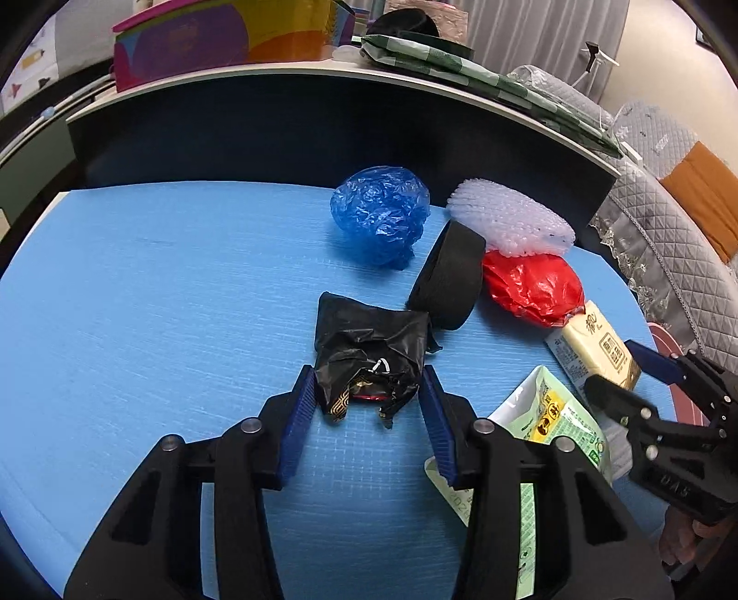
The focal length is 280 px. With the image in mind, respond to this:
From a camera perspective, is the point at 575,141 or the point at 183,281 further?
the point at 575,141

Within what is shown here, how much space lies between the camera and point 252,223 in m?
0.183

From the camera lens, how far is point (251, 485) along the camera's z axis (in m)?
0.053

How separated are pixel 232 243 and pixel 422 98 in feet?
0.537

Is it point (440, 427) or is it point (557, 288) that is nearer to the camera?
point (440, 427)

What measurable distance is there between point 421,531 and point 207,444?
93 mm

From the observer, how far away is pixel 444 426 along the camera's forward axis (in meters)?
0.079

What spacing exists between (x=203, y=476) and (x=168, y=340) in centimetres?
9.1

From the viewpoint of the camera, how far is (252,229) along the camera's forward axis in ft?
0.588

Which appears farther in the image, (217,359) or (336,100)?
(336,100)

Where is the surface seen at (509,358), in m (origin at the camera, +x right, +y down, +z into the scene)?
(0.083, 0.034, 0.151)

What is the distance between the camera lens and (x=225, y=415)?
0.108 metres

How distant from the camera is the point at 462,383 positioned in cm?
13.8

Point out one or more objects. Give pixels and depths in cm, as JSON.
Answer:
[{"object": "blue mat", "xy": [139, 300], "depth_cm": 13.1}]

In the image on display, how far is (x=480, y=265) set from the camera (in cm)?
13.3

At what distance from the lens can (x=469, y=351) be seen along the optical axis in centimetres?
15.0

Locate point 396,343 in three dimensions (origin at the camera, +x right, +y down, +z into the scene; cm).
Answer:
(1.1, 1.8, 11.7)

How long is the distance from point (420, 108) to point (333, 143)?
6.9cm
